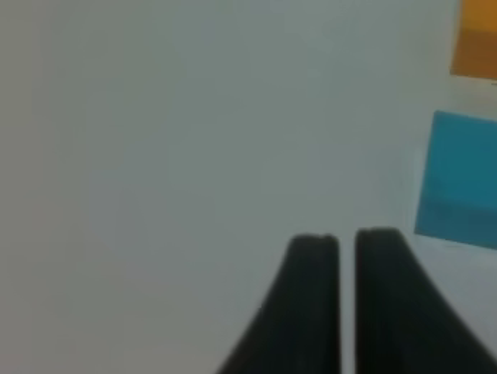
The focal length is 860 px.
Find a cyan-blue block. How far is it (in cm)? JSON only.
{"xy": [474, 184], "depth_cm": 35.0}
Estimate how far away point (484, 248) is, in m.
0.37
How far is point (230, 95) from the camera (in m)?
0.42
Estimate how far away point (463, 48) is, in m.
0.41
